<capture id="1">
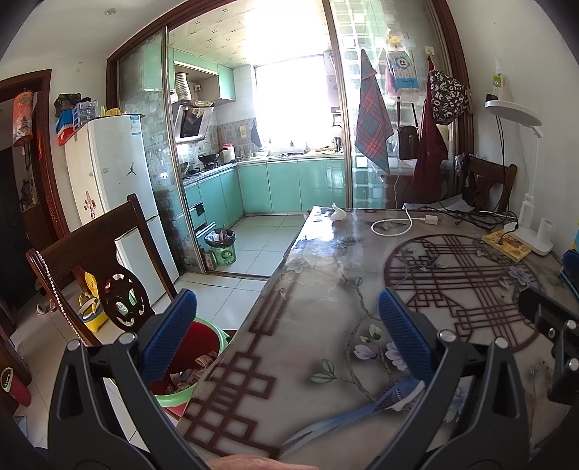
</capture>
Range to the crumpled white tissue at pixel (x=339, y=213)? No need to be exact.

718 mm

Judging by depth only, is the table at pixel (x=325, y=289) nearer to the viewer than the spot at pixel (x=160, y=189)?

yes

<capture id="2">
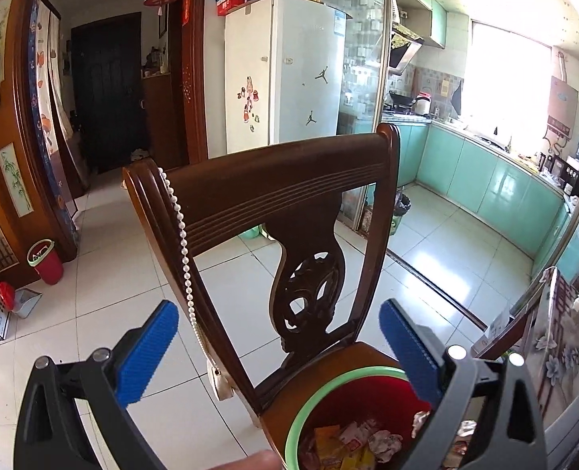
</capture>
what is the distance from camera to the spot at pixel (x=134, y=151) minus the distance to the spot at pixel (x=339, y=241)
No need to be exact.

1101 mm

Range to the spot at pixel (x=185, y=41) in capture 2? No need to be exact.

1143 mm

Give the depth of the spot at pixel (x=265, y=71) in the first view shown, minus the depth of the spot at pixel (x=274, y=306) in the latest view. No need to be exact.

2476 mm

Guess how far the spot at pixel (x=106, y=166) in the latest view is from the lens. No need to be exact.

2591 mm

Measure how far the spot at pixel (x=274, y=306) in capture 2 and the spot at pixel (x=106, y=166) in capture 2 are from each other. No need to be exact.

3487 mm

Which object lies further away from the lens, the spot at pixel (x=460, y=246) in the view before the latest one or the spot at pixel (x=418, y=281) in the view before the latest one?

the spot at pixel (x=460, y=246) in the view before the latest one

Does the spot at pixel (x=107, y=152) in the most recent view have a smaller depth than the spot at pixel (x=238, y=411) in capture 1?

no

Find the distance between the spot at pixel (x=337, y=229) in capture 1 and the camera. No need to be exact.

662 mm

